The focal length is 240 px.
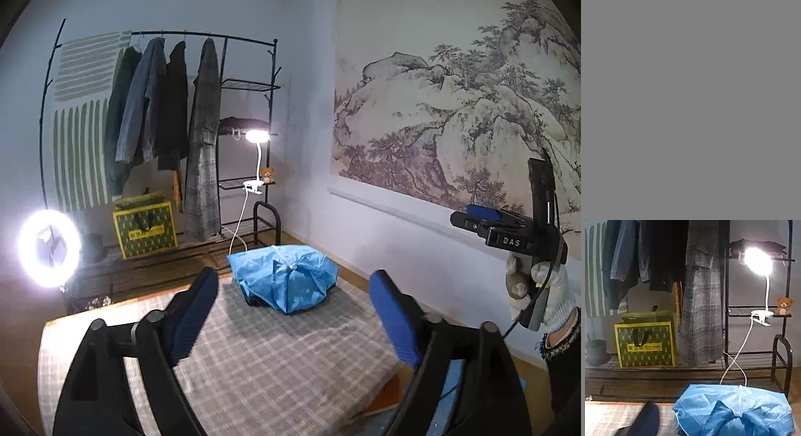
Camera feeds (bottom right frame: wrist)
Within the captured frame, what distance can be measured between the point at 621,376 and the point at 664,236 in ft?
3.620

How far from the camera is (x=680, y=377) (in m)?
1.674

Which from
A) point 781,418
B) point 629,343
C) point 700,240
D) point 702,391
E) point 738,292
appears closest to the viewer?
point 781,418

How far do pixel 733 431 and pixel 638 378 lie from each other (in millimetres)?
1210

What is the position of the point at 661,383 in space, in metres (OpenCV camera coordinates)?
(-0.226, 0.382, 1.611)

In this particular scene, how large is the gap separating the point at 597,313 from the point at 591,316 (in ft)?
0.145

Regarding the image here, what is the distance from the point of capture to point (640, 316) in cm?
135.4

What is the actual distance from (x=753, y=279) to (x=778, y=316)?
0.434 m

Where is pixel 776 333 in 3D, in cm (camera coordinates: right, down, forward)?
(61.7, 3.5, 168.5)

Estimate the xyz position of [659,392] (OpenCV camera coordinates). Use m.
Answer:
(-0.228, 0.415, 1.509)

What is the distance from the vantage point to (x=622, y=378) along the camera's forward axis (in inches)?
66.25

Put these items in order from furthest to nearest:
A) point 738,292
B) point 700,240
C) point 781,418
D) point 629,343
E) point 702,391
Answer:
point 738,292
point 629,343
point 700,240
point 702,391
point 781,418

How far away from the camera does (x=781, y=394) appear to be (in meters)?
0.748

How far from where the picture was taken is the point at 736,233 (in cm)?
156.0

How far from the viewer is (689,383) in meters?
1.588

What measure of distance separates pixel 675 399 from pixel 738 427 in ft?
2.853

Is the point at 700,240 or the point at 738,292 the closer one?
the point at 700,240

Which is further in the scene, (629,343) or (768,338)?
(768,338)

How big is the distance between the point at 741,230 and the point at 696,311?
0.812m

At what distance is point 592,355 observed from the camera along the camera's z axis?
4.588ft

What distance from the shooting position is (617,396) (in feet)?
4.783

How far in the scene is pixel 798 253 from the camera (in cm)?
154.2

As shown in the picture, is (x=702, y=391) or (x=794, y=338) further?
(x=794, y=338)
